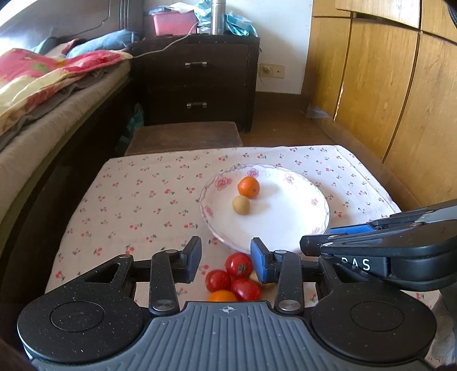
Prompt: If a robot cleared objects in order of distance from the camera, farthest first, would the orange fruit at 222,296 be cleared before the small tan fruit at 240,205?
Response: No

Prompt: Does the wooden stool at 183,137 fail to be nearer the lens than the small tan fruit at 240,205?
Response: Yes

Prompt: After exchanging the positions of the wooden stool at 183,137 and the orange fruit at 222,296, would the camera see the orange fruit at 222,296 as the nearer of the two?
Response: No

